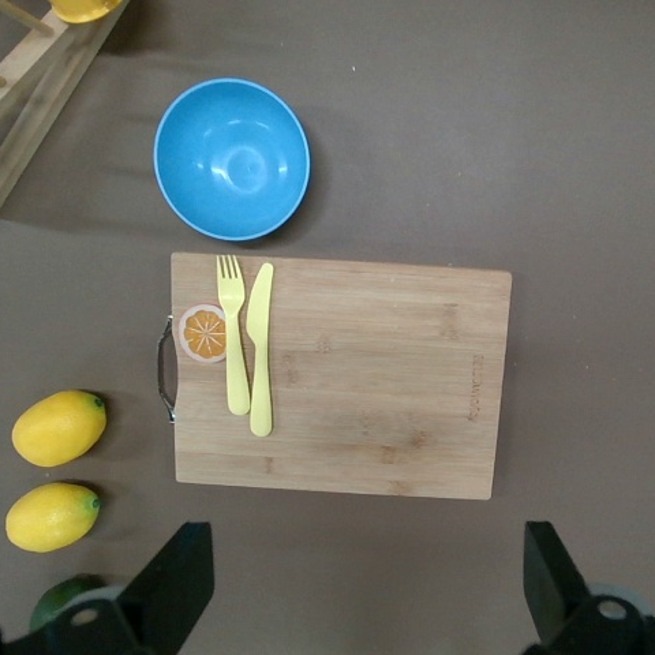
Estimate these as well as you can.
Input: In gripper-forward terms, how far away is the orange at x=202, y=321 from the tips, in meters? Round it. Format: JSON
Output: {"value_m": 0.35}
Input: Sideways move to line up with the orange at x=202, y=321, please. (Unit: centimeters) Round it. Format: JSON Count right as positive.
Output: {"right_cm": -18}
